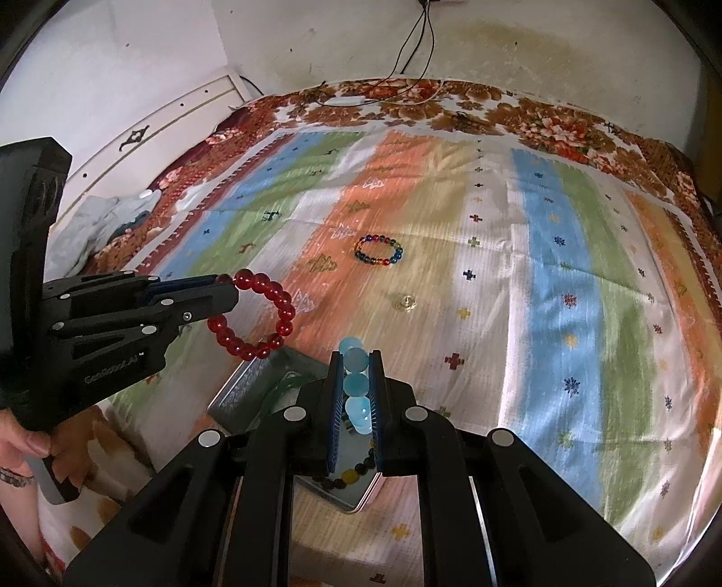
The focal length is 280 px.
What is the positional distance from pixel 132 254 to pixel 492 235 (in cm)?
70.6

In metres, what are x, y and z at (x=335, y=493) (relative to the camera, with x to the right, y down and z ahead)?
(-0.021, 0.170, 0.195)

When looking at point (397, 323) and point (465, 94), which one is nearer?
point (397, 323)

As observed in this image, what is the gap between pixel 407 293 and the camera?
325 millimetres

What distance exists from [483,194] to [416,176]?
0.133 meters

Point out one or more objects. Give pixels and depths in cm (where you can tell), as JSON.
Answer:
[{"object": "open metal tin", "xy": [244, 389], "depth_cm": 21.7}, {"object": "red bead bracelet", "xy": [253, 314]}, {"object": "green band", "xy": [282, 386]}]

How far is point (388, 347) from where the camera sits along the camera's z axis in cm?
28.3

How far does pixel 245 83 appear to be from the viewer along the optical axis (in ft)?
3.149

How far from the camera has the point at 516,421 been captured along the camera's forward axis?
8.34 inches

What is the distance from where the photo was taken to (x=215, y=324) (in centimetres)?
15.2

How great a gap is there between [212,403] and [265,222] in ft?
1.117

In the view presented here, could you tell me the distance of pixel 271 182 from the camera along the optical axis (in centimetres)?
54.3

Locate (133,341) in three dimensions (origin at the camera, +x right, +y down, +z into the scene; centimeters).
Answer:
(-8.7, 1.7, 7.9)

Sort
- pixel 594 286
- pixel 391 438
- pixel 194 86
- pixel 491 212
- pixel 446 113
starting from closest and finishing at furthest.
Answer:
pixel 391 438, pixel 594 286, pixel 491 212, pixel 446 113, pixel 194 86

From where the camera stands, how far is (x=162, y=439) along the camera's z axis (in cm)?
22.4

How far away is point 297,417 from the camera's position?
72 millimetres

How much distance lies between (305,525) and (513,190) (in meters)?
0.562

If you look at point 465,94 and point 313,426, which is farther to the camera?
point 465,94
